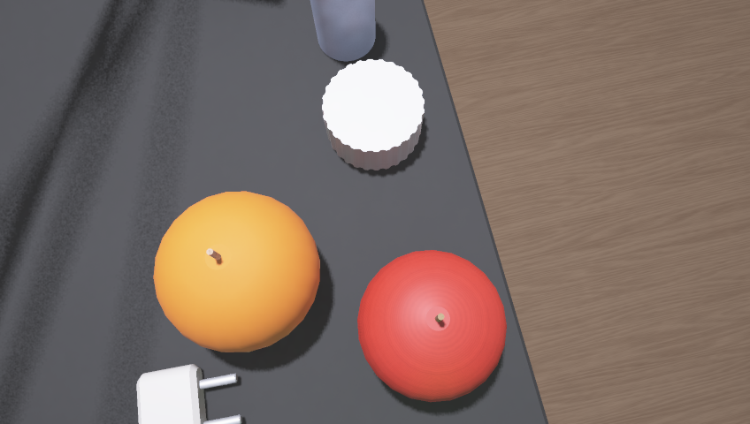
Which one's nearer, the spot at pixel 688,115 or the cap at 373,114?
Answer:
It's the cap at 373,114.
Of the spot at pixel 716,360 and the spot at pixel 408,272, which sits deeper in the scene?
Answer:
My answer is the spot at pixel 716,360.
Is it the spot at pixel 411,404 or the spot at pixel 430,306 that's farther from the camera?
Answer:
The spot at pixel 411,404 is the more distant one.
is the camera less than 0.4 metres away from the spot at pixel 358,150
Return a boolean.
Answer:
True
If I'm looking through this camera, how far away is the spot at pixel 365,335?
Answer:
0.217 metres from the camera.
how far is the spot at pixel 716,360 from the cap at 373,114 in real life
Answer:
Somewhere around 0.964 metres.
